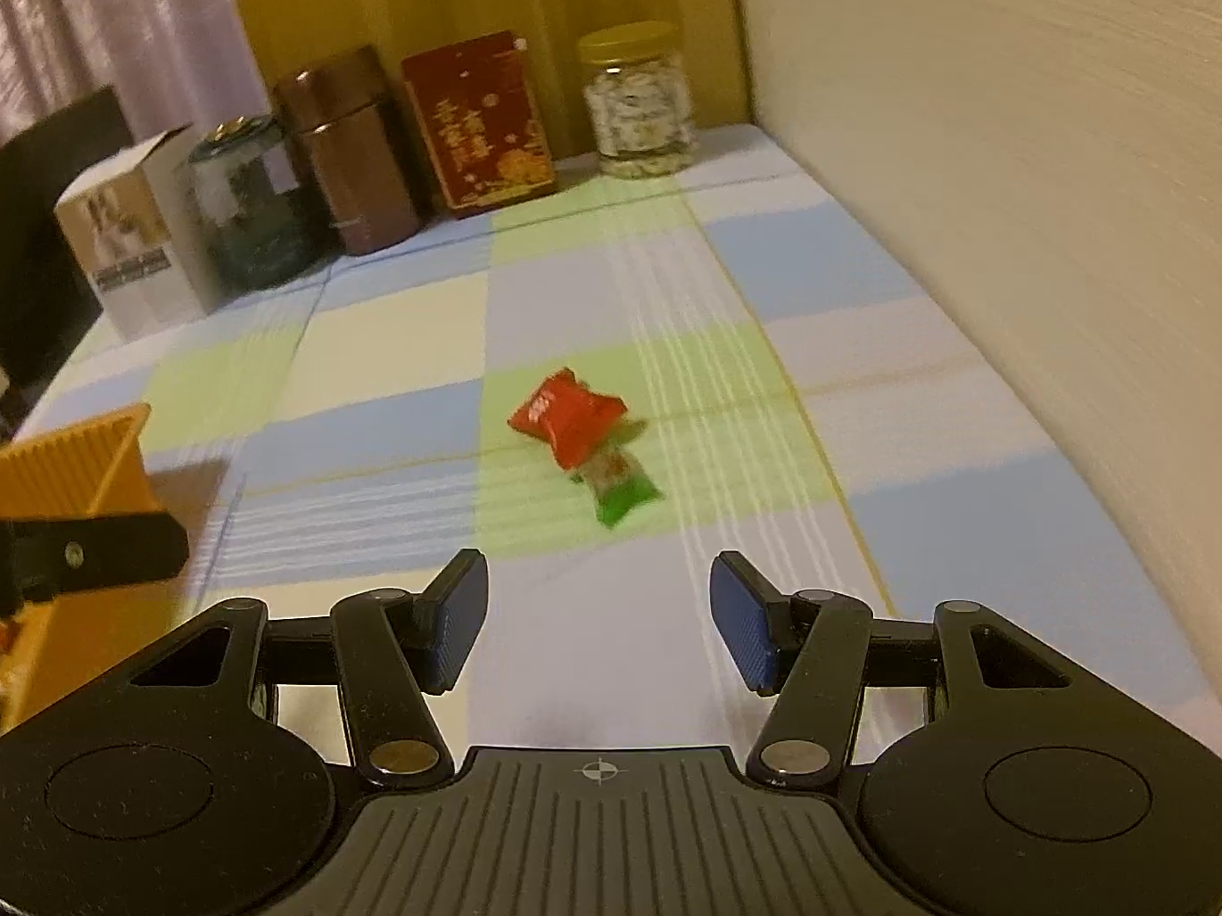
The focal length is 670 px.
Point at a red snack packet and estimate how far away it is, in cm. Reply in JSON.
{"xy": [563, 413], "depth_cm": 34.2}
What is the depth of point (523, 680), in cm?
25.6
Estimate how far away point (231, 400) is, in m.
0.479
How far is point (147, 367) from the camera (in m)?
0.557
